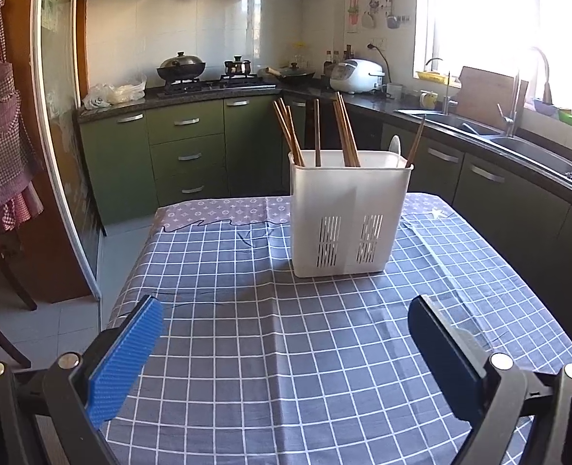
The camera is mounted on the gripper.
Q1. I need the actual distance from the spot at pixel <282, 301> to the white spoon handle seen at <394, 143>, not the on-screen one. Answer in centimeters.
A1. 24.3 centimetres

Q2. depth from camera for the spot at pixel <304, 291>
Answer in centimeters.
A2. 37.6 centimetres

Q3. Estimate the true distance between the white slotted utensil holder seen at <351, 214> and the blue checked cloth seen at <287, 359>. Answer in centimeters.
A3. 17.9 centimetres

